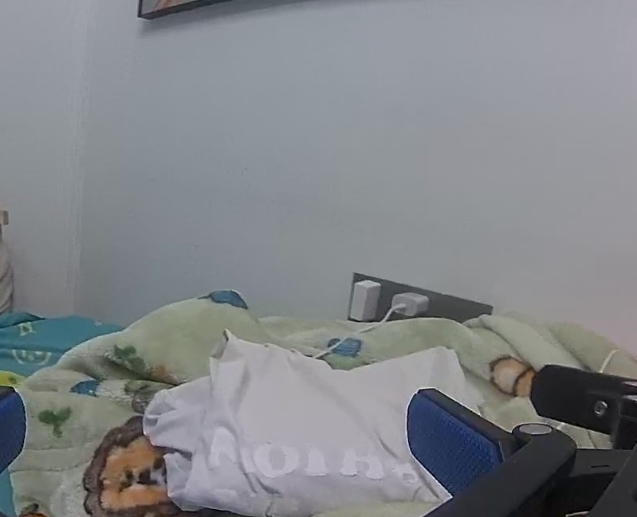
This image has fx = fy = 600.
(1) What's the camera's distance to the point at [13, 212]?
[A] 37.8 cm [B] 73.5 cm [C] 143.2 cm [D] 278.7 cm
Solution: C
(2) What's the range from the camera to the point at [521, 495]?
[A] 16.5 cm [B] 8.1 cm
Solution: B
(3) depth of the point at [131, 51]
[A] 69.0 cm [B] 137.4 cm [C] 273.7 cm [D] 544.9 cm
Solution: B
(4) Is the point at [300, 47] nearer the camera than the point at [124, 397] is?
[A] Yes [B] No
Solution: B
(5) Estimate the distance between the camera and the point at [108, 299].
[A] 152.1 cm [B] 75.6 cm [C] 305.8 cm [D] 37.6 cm
Solution: A
